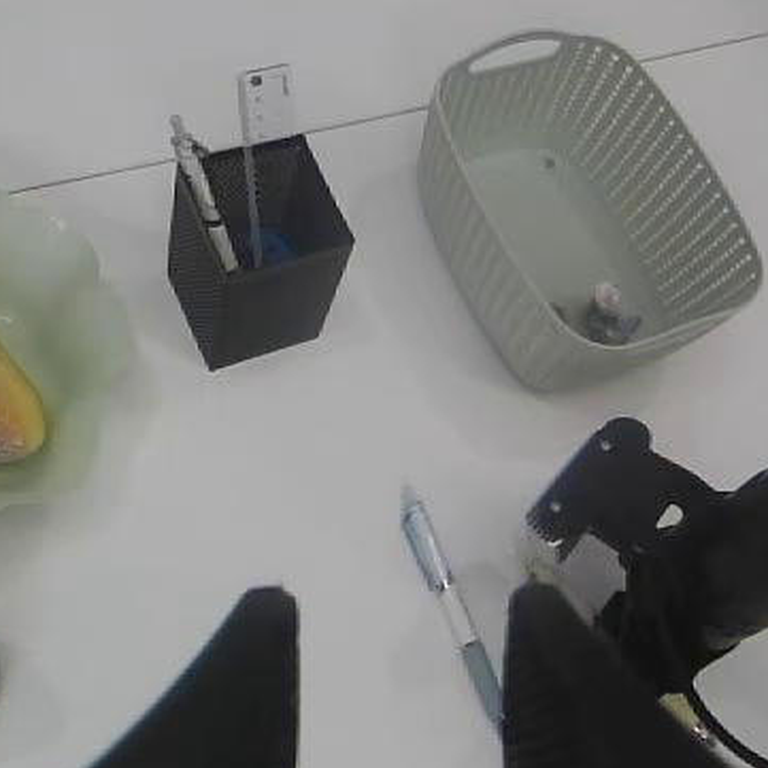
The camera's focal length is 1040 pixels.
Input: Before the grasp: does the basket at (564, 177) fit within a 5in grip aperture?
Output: No
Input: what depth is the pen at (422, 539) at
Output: 23.4in
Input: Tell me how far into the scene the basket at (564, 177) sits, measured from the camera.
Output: 29.4in
